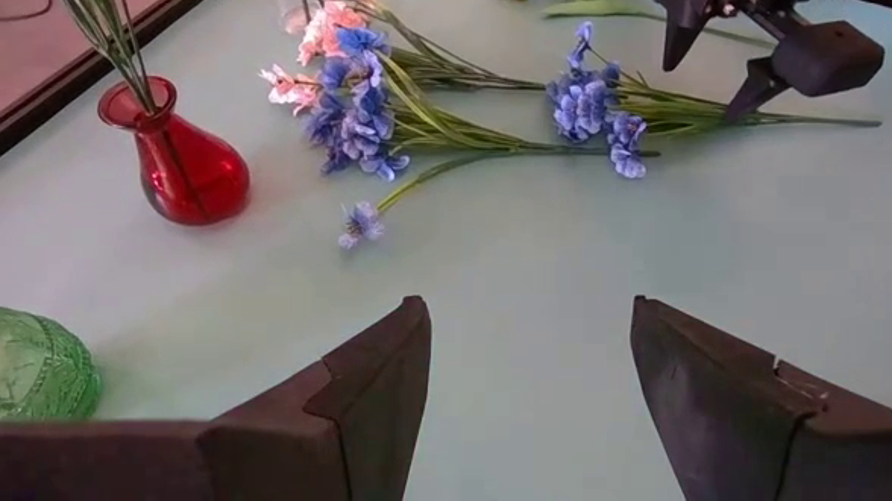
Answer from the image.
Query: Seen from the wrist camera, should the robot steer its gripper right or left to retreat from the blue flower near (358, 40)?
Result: right
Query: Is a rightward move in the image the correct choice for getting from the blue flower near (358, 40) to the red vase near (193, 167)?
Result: no
